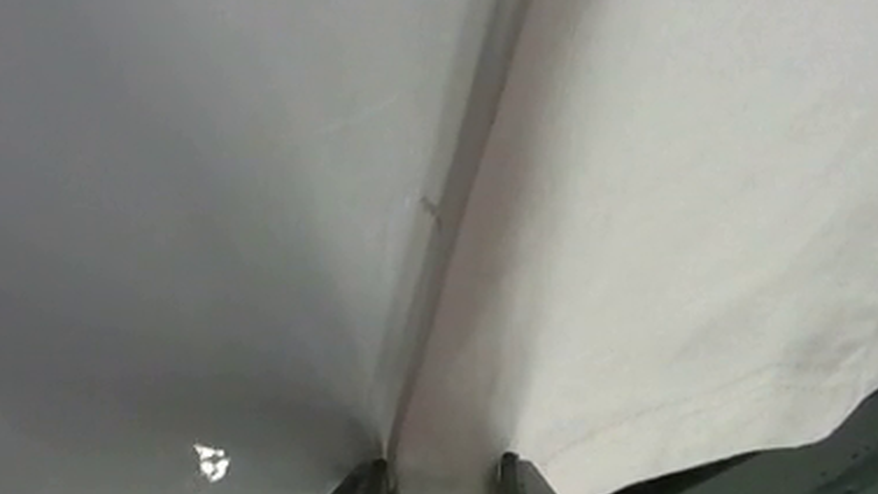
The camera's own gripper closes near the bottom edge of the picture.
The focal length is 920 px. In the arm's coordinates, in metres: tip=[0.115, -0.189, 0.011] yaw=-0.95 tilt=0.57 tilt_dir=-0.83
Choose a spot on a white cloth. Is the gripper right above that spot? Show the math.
White cloth: pixel (825, 117)
Spot straight below the gripper: (430, 470)
Error right in the image ≈ 0.084 m
Error up in the image ≈ 0.037 m
Image right, in the arm's axes = (cos(yaw), sin(yaw)) = (cos(-0.95), sin(-0.95)) = (0.582, -0.813)
Image up, in the arm's axes = (-sin(yaw), cos(yaw)) = (0.813, 0.582)
Move = error right × image right + error up × image up = 0.084 × (0.582, -0.813) + 0.037 × (0.813, 0.582) = (0.079, -0.047) m
New position = tip + move = (0.115, -0.189) + (0.079, -0.047) = (0.194, -0.236) m
Length of the move = √(0.079² + (-0.047)²) = 0.092 m
Lined up (within 0.02 m)? 0.092 ≥ 0.02, so no
